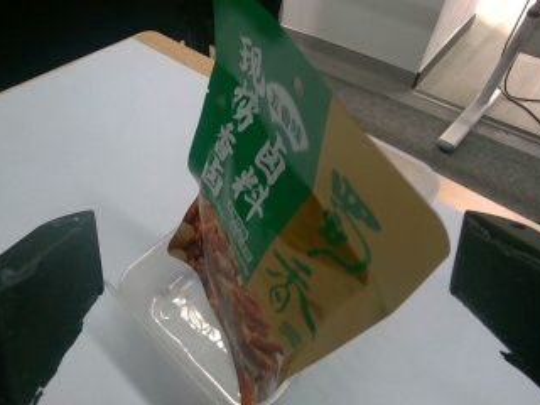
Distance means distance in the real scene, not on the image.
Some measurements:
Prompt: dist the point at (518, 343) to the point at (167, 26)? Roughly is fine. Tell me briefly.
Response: Around 63 inches.

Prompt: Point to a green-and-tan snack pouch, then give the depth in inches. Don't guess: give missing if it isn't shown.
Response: (284, 210), 7 inches

